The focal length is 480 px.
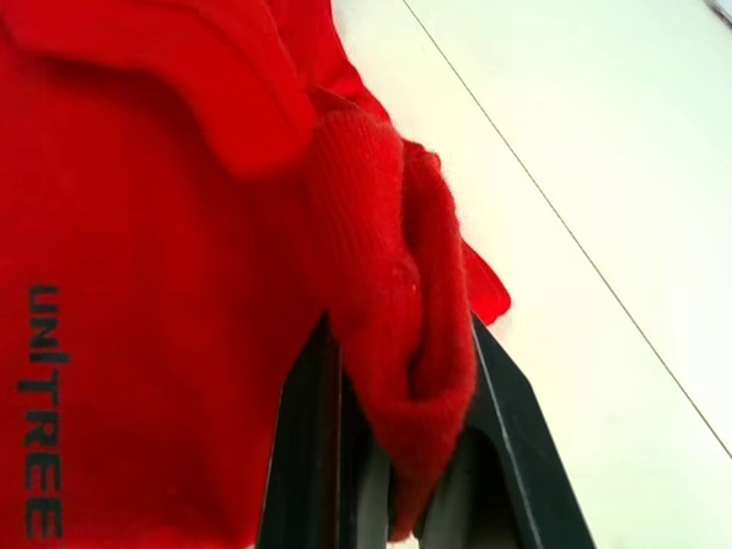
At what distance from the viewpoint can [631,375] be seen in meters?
0.189

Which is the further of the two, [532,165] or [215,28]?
[532,165]

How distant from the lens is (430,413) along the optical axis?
58 mm

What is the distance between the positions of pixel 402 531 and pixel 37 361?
86 millimetres

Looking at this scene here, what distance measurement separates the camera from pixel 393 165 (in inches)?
2.55

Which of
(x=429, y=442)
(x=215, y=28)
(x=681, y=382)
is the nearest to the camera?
(x=429, y=442)

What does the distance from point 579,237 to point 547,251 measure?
0.070ft

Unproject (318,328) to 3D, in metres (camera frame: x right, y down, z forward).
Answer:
(-0.006, 0.007, 0.065)

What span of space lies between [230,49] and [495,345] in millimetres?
102

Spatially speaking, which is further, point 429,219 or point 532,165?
point 532,165

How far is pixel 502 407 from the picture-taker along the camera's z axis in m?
0.062

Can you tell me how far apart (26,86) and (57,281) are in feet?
0.191

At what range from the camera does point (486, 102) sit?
0.240 meters

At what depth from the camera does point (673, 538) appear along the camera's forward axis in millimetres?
156

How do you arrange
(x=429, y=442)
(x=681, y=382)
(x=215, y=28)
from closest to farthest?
(x=429, y=442) → (x=215, y=28) → (x=681, y=382)

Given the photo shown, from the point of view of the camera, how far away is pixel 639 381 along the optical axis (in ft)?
0.618

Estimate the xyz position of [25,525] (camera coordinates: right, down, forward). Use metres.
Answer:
(-0.067, 0.050, 0.093)

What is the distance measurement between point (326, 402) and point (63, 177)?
102 mm

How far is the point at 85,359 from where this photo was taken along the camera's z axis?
104 mm

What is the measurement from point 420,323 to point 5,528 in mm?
95

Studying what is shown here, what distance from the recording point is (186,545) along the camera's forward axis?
91 mm

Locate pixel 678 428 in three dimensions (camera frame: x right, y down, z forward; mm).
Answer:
(118, 58, 183)

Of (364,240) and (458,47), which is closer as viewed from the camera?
(364,240)
